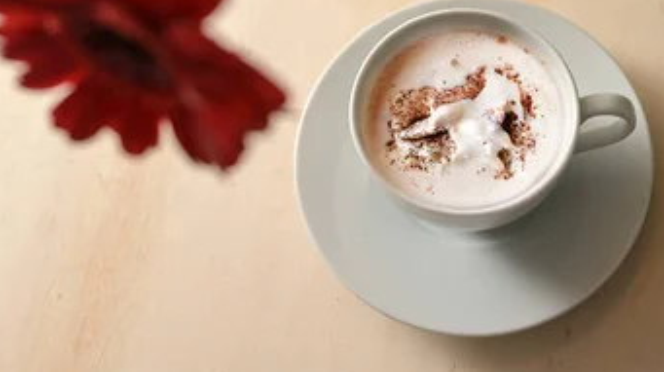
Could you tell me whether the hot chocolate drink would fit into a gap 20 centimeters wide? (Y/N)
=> Y.
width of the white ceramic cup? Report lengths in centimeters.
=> 8.9 centimeters.
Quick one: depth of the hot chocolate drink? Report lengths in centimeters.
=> 75.8 centimeters.
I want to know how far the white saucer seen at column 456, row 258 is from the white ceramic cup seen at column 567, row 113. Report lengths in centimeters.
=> 8.1 centimeters.
